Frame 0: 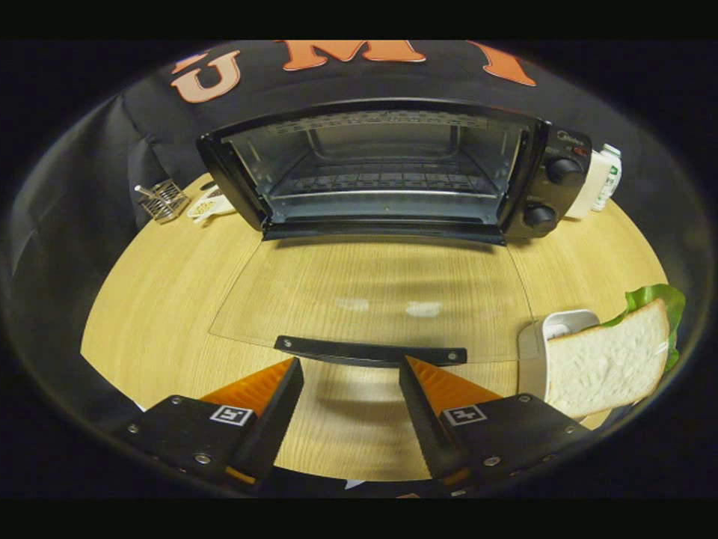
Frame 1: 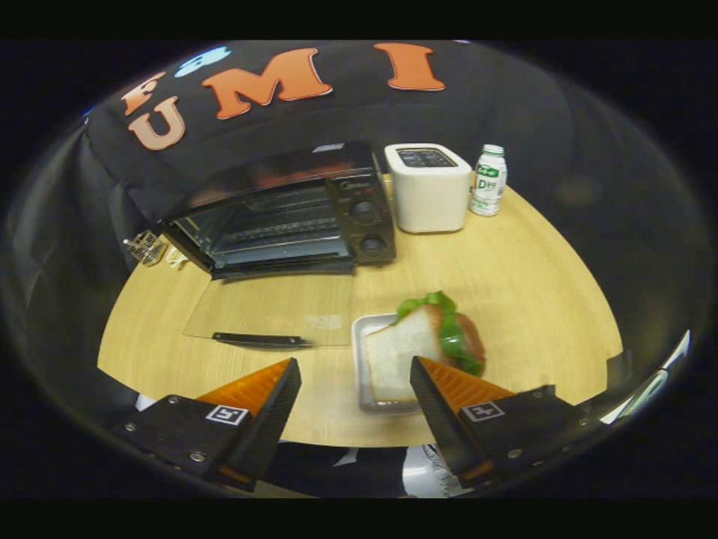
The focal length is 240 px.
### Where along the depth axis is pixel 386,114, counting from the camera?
~0.576 meters.

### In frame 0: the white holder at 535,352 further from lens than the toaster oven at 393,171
No.

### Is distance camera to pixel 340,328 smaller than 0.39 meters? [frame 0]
Yes.

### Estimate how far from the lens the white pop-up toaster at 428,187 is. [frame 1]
~0.346 meters.

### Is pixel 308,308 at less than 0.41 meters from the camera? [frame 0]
Yes.

